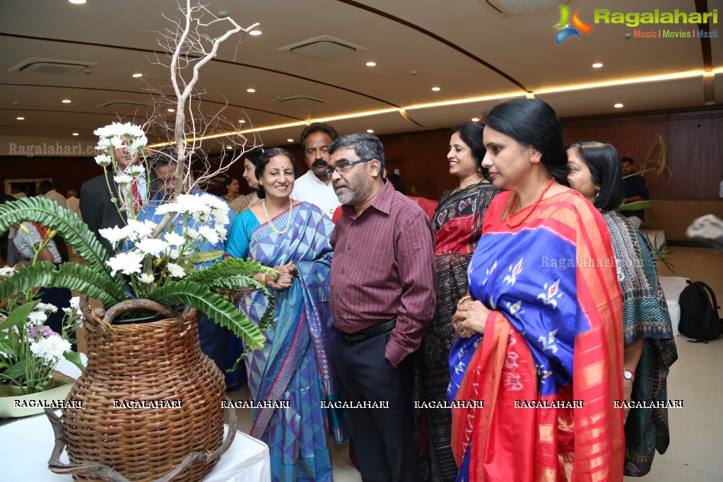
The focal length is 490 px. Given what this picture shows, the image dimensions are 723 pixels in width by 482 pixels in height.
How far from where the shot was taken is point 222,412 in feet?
3.48

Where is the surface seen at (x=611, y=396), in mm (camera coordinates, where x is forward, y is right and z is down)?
(1306, 669, 415)

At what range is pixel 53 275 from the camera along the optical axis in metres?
0.88

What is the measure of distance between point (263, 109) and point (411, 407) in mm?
9877

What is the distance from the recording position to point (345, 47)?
6.54m

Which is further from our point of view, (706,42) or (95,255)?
(706,42)

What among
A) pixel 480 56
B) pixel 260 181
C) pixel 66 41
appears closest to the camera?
pixel 260 181

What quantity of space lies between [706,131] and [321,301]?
1157 cm

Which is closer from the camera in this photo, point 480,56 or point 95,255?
point 95,255

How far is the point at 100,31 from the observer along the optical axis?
570 centimetres

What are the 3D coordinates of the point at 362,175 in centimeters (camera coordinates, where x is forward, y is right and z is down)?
(200, 1, -27)

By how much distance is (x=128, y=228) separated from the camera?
0.97 metres

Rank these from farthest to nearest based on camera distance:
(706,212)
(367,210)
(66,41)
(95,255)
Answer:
(706,212) > (66,41) > (367,210) > (95,255)

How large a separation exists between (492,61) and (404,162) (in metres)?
7.54

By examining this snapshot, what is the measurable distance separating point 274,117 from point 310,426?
10632 millimetres

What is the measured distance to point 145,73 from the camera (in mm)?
7664

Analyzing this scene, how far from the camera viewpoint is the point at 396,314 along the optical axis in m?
1.93

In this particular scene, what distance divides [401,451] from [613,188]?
52.6 inches

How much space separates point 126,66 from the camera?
23.6 ft

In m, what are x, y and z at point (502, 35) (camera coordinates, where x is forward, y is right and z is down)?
(6.12, 1.76, -2.57)

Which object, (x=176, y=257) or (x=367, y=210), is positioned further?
(x=367, y=210)

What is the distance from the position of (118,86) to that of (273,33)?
403cm

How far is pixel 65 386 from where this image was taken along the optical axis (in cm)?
136
